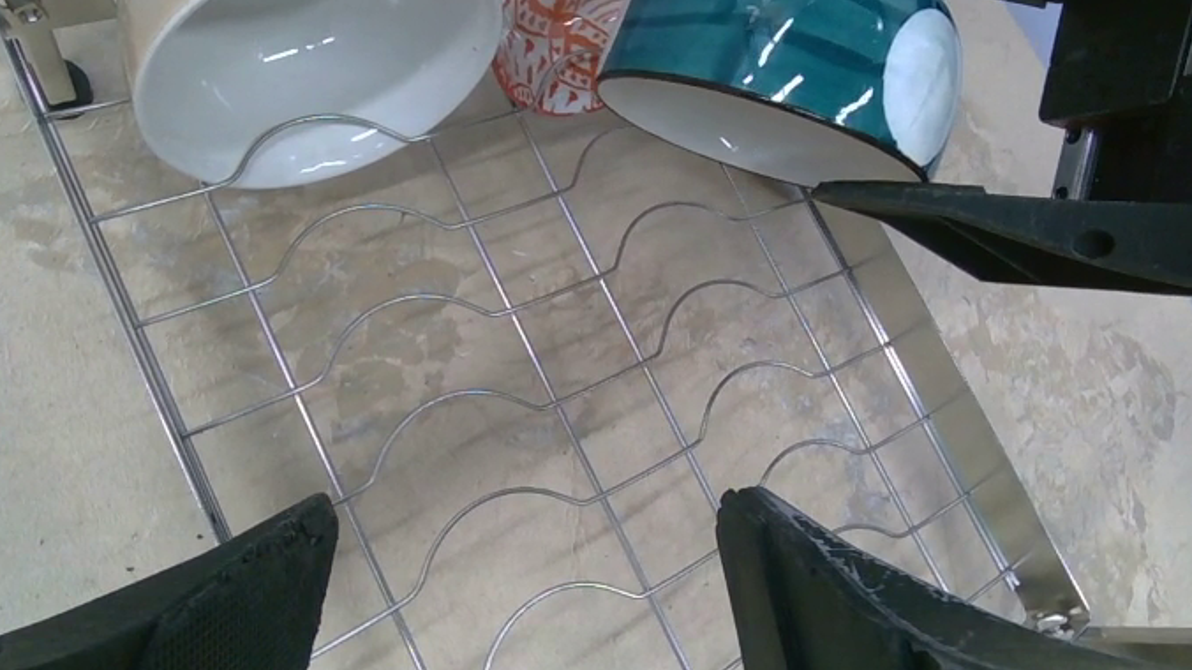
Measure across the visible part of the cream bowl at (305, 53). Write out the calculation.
Actual size ≈ 11.5 cm
Edges: (127, 68), (487, 68)
Apparent size = 487 − 127 = 360 px
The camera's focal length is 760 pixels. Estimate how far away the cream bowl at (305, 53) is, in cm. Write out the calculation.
Distance from the camera = focal length × actual size / apparent size = 760 × 11.5 / 360 = 24.3 cm
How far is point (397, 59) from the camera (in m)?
0.27
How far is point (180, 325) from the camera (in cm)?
28.2
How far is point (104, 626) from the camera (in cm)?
8.4
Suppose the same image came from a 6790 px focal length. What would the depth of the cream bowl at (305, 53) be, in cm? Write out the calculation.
Distance from the camera = focal length × actual size / apparent size = 6790 × 11.5 / 360 = 216.9 cm
